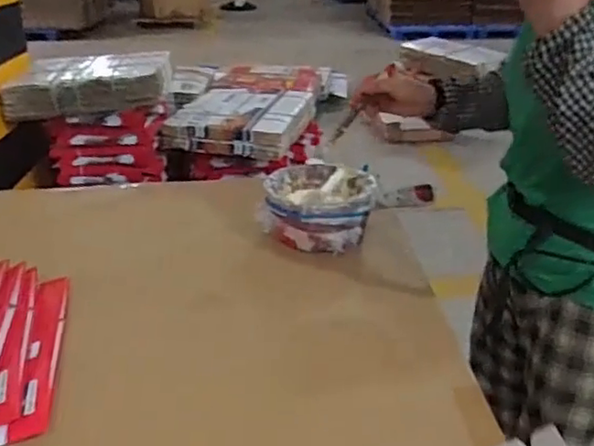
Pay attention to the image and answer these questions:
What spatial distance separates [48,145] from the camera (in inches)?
80.39

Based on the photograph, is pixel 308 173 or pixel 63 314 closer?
pixel 63 314

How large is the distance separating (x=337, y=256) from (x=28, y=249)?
0.52 metres

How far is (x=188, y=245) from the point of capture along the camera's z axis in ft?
3.56

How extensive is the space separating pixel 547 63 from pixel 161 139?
1.63 m

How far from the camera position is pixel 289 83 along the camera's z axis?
2.49 metres

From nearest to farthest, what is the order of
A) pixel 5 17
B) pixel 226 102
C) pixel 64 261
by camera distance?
1. pixel 64 261
2. pixel 5 17
3. pixel 226 102

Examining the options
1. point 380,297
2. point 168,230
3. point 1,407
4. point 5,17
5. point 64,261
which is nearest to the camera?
point 1,407

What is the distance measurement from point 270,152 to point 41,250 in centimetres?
110.0

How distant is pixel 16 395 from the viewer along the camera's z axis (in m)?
0.73

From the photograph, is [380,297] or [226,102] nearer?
[380,297]

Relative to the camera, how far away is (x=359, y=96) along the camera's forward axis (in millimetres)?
1060

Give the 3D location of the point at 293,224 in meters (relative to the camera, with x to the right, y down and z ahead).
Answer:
(-0.006, 0.003, 1.058)

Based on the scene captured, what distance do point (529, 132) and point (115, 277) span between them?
0.67 m

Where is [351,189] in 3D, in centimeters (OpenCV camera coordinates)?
(9.9, -6.2, 111.9)

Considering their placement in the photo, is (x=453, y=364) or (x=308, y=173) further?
(x=308, y=173)

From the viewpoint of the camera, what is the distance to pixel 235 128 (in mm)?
2101

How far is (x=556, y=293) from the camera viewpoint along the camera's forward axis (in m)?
0.90

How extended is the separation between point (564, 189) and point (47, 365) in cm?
73.0

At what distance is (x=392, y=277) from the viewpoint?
93.2 centimetres

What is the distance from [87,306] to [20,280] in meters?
0.10

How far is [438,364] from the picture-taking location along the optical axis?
772mm

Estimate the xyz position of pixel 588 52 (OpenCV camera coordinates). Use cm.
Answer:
(32.1, -18.7, 66.4)
